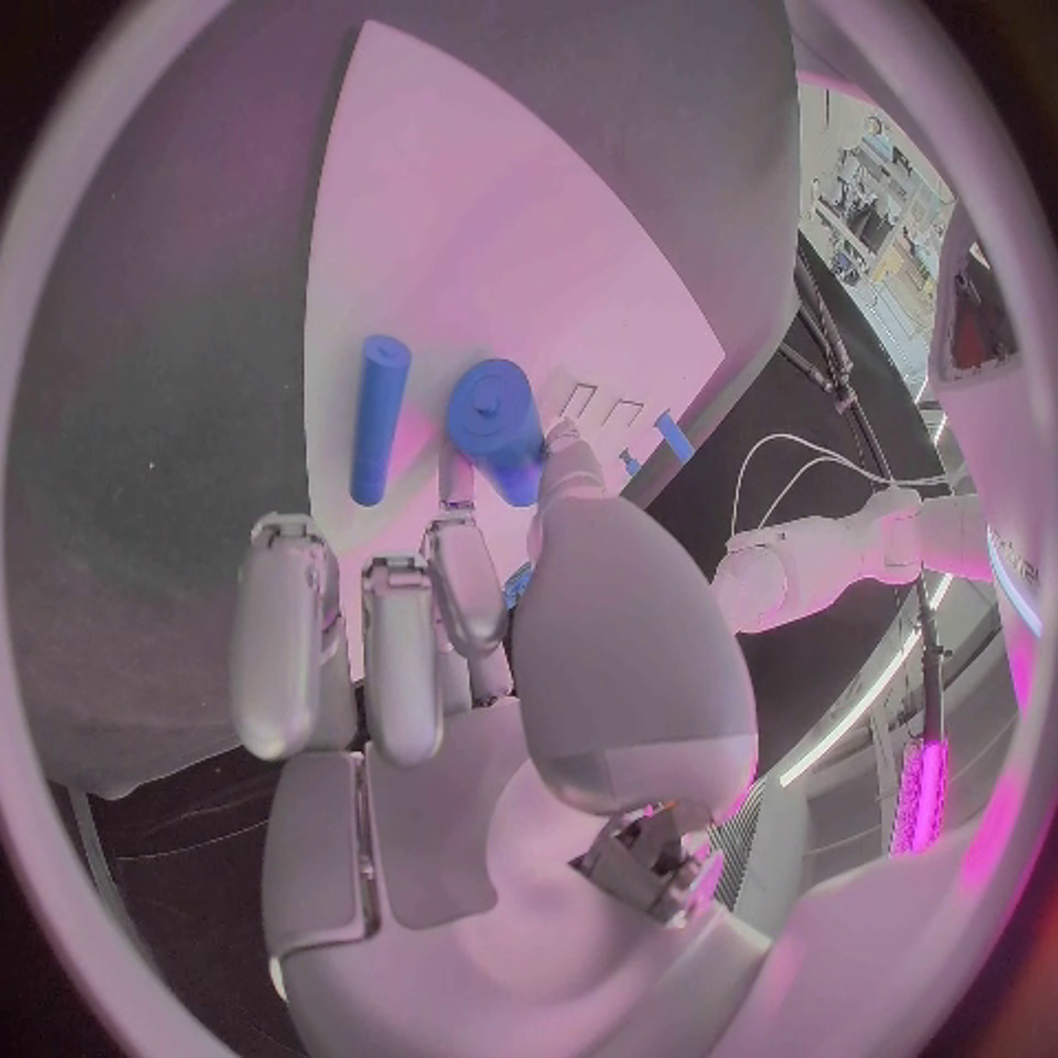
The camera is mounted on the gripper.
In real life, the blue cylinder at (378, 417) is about five centimetres long.
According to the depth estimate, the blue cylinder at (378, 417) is eight centimetres from the camera.
